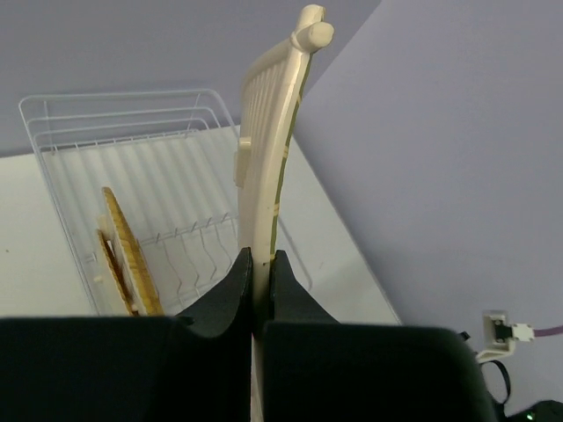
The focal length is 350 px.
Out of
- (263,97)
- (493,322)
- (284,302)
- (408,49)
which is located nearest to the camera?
(284,302)

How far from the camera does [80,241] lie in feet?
1.673

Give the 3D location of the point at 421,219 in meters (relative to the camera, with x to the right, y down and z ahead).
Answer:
(0.292, 0.013, 0.707)

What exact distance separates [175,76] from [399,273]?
2.020ft

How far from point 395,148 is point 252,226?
2.091 ft

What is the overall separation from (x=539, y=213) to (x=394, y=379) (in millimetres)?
668

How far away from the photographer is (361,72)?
70.4cm

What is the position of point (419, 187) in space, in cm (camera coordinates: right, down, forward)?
(28.0, -5.1, 69.1)

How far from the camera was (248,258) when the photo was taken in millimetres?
130

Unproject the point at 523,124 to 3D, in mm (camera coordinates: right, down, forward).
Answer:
(383, -140, 535)

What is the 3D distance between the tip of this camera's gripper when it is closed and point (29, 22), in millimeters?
398

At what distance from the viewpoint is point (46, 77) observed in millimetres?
428

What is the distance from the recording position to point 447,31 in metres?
0.571

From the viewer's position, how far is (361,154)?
0.761 m

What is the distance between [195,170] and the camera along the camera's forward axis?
2.172ft

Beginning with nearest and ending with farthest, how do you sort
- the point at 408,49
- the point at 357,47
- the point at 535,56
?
the point at 535,56 → the point at 408,49 → the point at 357,47

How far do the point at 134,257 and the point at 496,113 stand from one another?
0.582 meters

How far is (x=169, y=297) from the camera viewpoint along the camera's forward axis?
0.541m

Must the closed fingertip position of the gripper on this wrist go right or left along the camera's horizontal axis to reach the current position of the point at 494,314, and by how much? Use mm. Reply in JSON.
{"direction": "right", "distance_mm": 246}

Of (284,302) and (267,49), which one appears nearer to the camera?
(284,302)

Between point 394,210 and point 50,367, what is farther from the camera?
point 394,210

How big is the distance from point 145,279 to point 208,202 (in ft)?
1.021

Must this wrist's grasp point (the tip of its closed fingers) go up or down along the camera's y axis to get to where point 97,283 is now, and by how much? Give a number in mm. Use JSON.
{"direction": "down", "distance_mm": 85}

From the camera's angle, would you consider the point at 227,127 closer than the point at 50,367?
No

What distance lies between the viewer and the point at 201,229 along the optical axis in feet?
2.011

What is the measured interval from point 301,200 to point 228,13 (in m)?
0.400

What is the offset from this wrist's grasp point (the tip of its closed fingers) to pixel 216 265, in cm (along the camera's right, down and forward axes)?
(-10.5, 7.5, 45.3)
